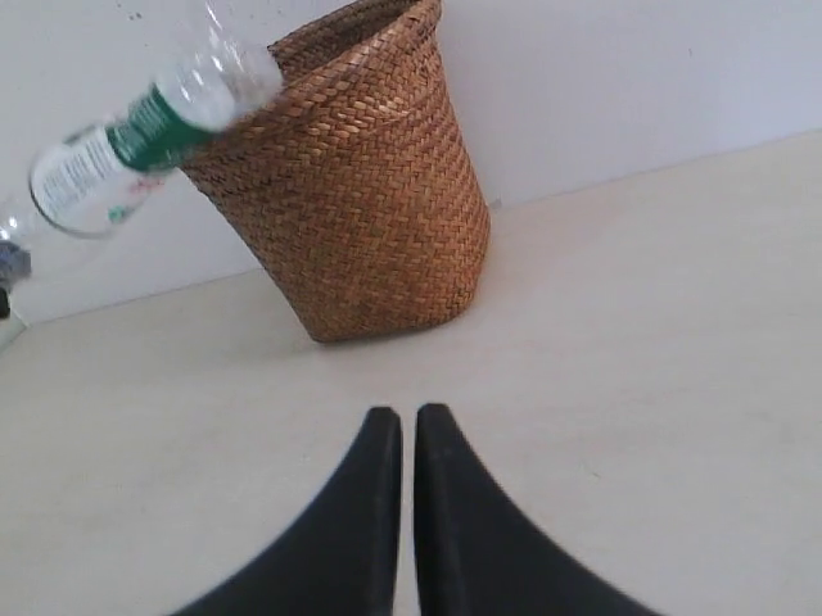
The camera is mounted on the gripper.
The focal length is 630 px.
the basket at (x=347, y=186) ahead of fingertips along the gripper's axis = 35.0cm
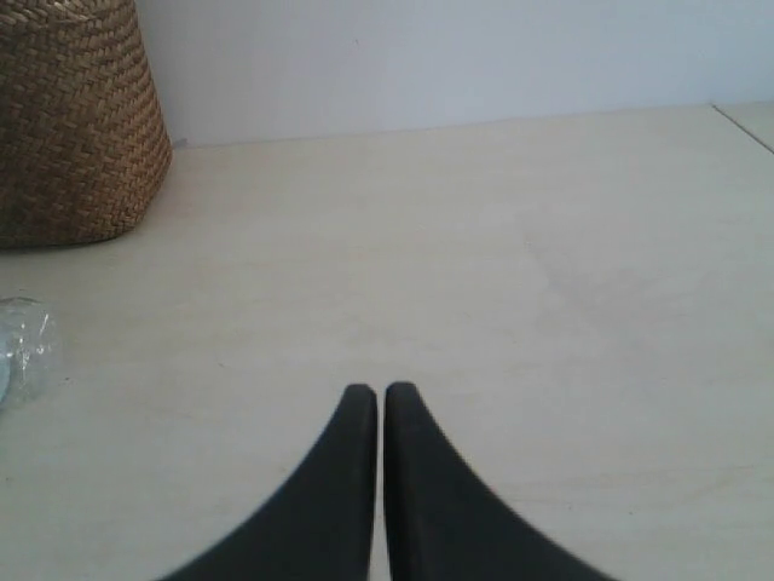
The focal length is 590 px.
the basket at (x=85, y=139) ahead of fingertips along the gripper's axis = 37.5cm
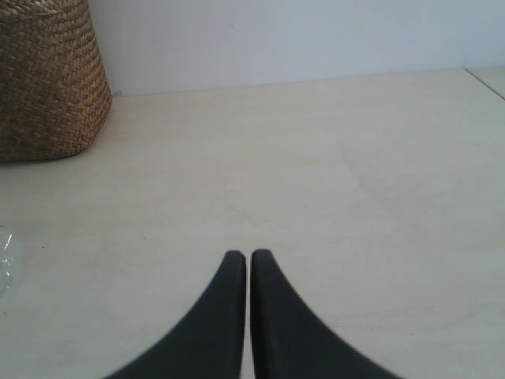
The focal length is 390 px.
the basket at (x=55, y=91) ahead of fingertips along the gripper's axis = 37.5cm
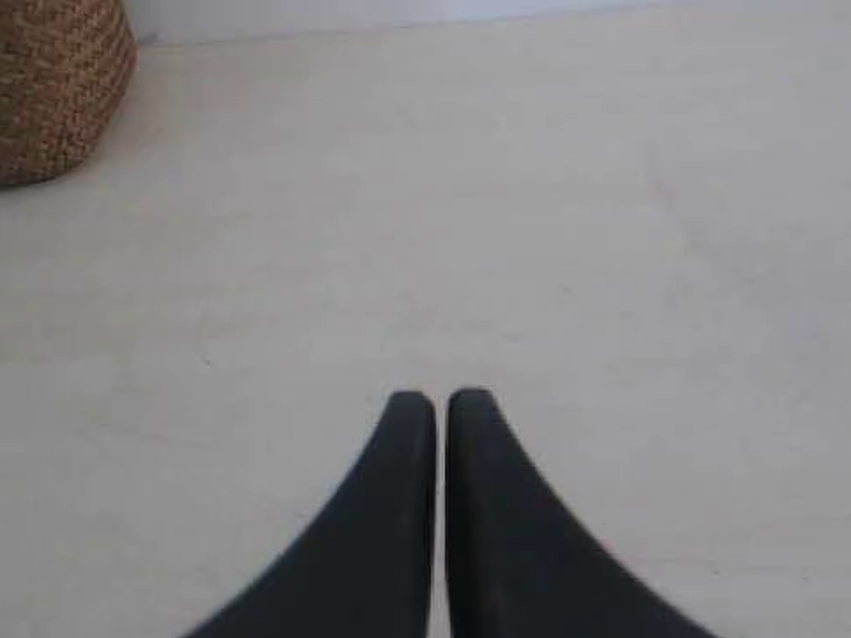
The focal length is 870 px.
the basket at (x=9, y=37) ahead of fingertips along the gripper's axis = 37.5cm
